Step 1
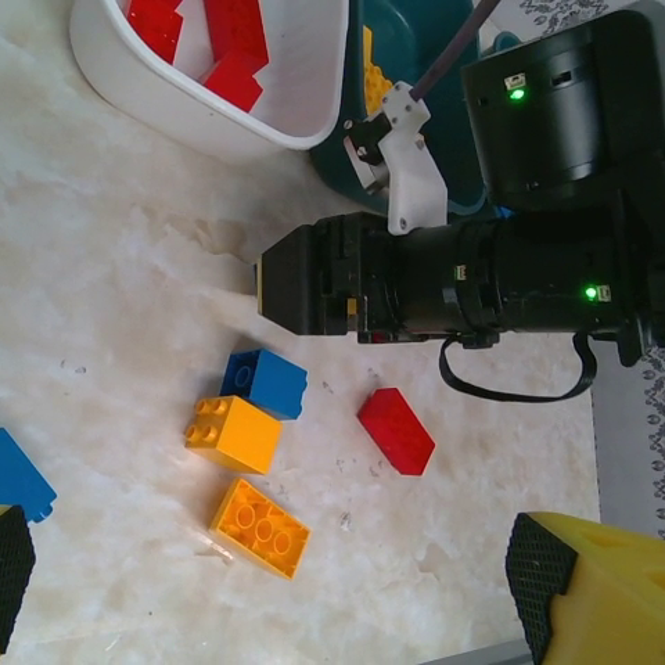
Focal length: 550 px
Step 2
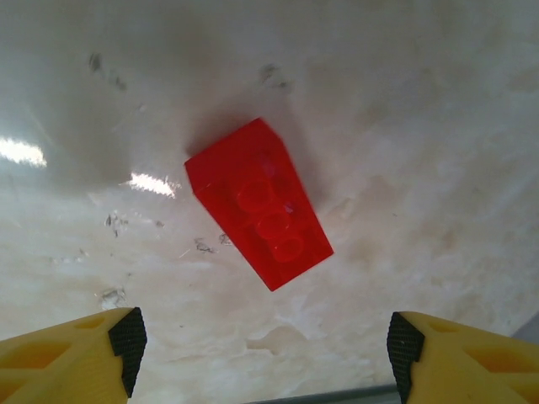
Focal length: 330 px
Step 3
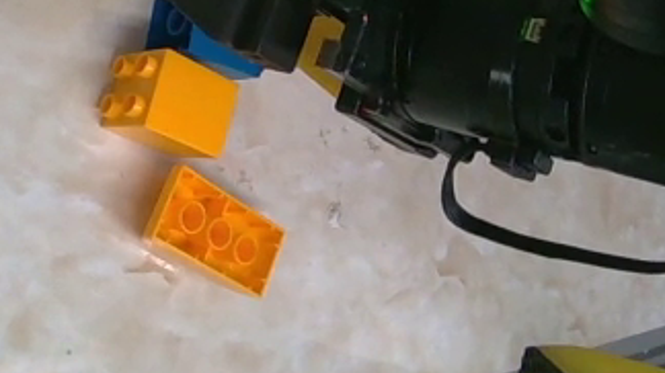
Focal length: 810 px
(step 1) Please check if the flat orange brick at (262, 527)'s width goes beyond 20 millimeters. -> Yes.
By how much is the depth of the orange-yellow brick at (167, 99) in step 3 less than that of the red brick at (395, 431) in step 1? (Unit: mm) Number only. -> 96
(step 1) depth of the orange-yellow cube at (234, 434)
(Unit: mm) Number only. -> 296
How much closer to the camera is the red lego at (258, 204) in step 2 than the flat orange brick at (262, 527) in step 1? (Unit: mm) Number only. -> 200
